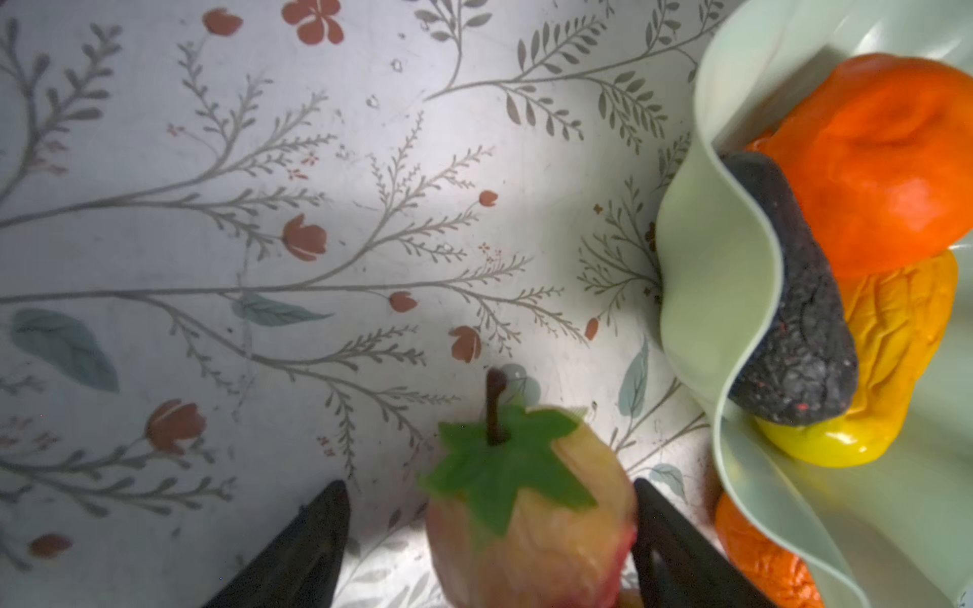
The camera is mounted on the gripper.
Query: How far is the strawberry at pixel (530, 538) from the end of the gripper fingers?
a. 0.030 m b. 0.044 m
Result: a. 0.030 m
